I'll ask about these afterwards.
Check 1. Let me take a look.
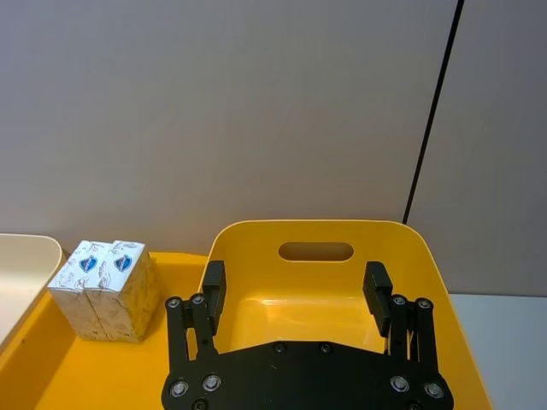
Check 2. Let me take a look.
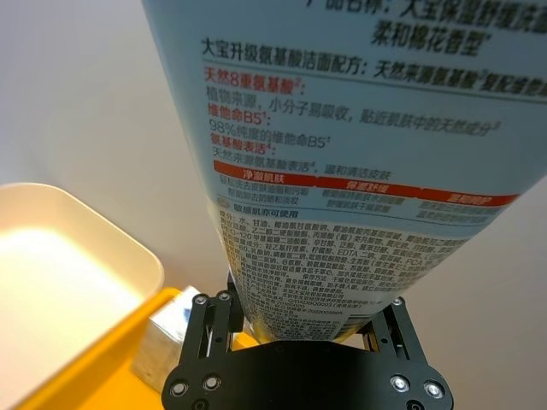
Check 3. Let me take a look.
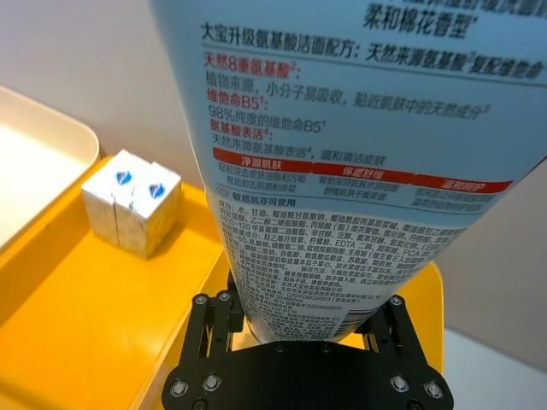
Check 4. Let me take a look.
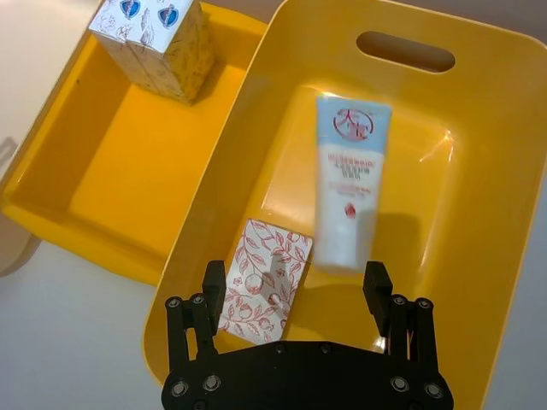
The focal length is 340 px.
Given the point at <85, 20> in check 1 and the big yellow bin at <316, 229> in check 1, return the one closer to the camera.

The point at <85, 20> in check 1

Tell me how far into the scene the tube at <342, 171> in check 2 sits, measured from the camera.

6 cm

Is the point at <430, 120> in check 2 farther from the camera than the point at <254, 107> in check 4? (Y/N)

N

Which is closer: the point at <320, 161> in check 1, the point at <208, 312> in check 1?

The point at <208, 312> in check 1

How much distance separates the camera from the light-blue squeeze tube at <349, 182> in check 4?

27 cm

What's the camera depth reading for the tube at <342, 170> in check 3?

6 cm

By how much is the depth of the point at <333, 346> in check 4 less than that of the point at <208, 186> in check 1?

21 cm

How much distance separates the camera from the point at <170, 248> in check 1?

40 cm

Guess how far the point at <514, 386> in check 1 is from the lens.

32 cm

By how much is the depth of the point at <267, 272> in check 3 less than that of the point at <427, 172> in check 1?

21 cm

